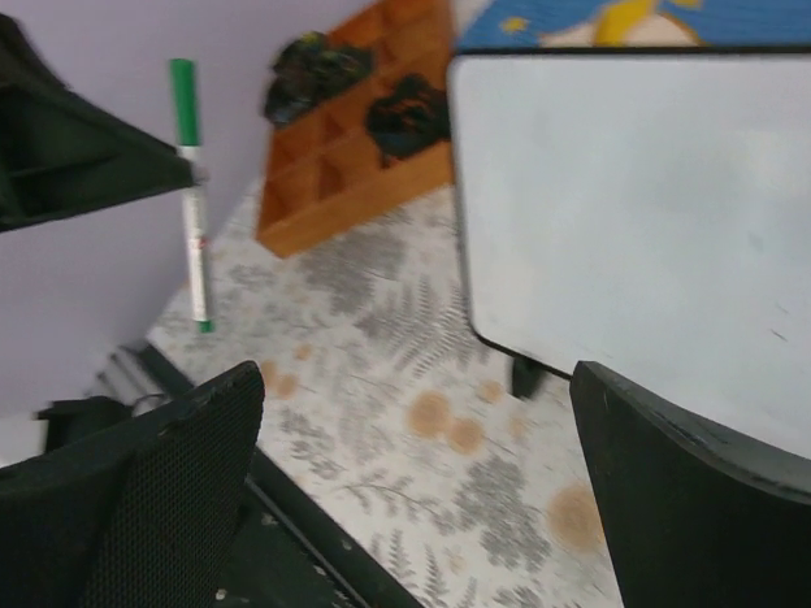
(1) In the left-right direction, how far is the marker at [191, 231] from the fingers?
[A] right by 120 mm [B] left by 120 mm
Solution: B
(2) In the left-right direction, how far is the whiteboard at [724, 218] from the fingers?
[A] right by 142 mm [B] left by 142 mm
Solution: A
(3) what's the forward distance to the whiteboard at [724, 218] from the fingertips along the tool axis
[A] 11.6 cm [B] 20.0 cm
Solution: A
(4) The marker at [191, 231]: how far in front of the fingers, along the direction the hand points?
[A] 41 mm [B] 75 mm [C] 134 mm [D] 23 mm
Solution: C
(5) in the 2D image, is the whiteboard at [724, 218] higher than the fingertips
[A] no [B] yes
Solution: B
